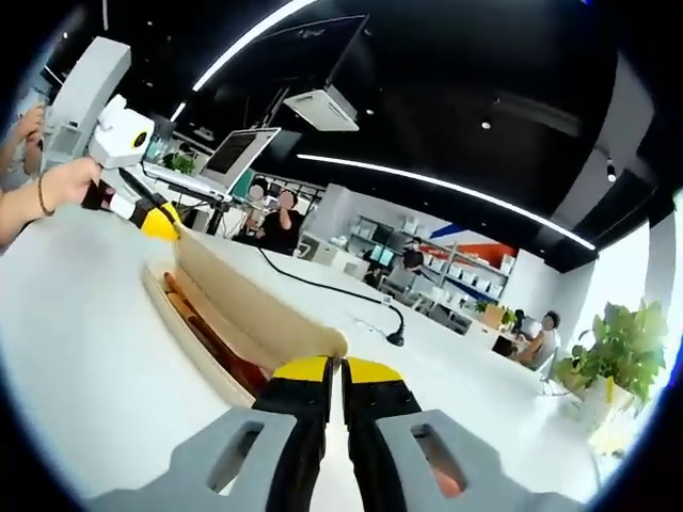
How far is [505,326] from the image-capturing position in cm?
205.0

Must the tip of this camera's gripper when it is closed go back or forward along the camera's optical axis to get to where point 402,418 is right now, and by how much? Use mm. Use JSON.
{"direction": "back", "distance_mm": 74}

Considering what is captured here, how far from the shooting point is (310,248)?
3572 millimetres

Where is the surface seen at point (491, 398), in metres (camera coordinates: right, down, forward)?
(0.280, 0.262, 0.277)

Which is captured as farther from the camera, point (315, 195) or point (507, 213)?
point (315, 195)

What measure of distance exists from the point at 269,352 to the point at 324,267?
0.888m

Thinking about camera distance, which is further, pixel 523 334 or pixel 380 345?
pixel 523 334

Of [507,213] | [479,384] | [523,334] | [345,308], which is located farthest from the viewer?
[507,213]

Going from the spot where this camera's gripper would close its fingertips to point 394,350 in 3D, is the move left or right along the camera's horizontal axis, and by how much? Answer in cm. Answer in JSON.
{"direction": "right", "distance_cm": 9.0}

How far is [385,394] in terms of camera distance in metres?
0.070

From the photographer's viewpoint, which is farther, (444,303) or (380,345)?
(444,303)

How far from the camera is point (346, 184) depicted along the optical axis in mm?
5427

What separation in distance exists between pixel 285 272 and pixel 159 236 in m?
0.405

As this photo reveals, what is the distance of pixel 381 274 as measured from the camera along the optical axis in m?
4.068

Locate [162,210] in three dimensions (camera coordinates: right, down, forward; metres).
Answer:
(-0.212, -0.054, 0.208)

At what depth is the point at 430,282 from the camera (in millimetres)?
4216

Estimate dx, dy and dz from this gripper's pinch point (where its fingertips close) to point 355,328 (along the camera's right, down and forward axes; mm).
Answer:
(22, 84, 289)

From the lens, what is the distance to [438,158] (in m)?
3.100

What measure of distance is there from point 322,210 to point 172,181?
16.426ft

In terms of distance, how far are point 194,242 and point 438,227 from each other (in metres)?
5.212

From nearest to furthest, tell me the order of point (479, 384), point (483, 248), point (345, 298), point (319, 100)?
point (479, 384), point (345, 298), point (319, 100), point (483, 248)

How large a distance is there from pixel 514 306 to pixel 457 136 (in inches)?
131.38

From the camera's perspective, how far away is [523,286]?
335.8 cm

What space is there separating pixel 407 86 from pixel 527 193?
2373 mm

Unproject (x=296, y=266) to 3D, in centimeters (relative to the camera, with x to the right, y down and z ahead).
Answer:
(-14.1, 3.6, 74.5)

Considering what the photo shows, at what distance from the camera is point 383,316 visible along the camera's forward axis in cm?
60.3

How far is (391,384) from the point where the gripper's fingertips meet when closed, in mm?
52
